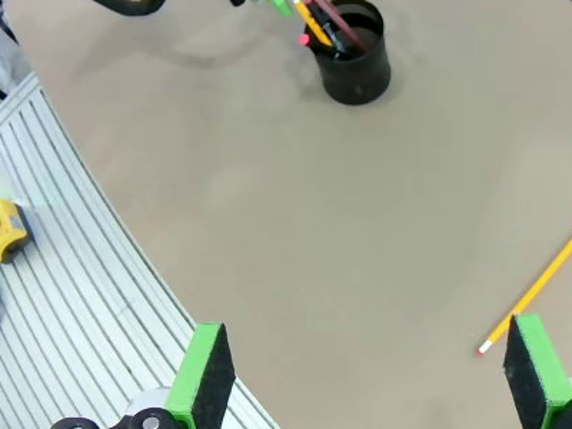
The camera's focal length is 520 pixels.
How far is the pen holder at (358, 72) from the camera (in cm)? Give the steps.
Actual size ≈ 6.9 cm
Opposite edges: (315, 57), (383, 45)
Size in the image = √((383 - 315)² + (57 - 45)²) = 69 px
Depth = focal length × actual size / size in the image = 520 × 6.9 / 69 = 52.0 cm
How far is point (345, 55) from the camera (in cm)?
55.0
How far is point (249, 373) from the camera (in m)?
0.517
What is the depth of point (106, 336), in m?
0.685
